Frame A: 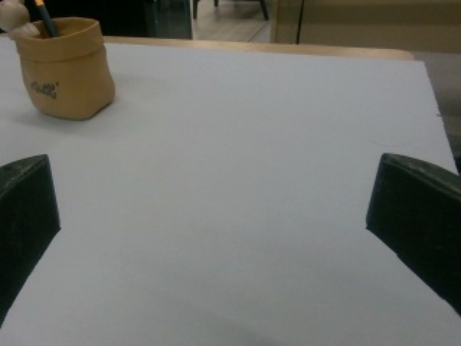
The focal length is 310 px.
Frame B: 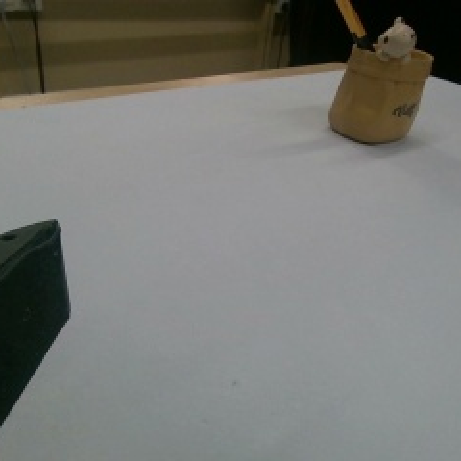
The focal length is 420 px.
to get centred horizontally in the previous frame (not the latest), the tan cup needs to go right.
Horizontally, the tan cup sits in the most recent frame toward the right.
